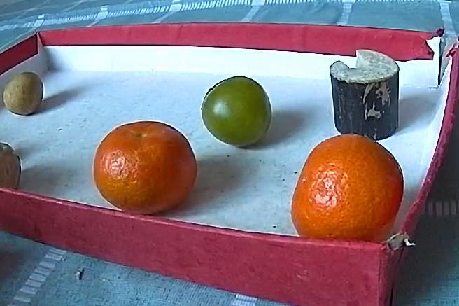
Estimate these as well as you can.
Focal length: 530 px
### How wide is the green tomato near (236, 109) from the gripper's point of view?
approx. 3.4cm

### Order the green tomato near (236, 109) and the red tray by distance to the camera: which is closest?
the red tray

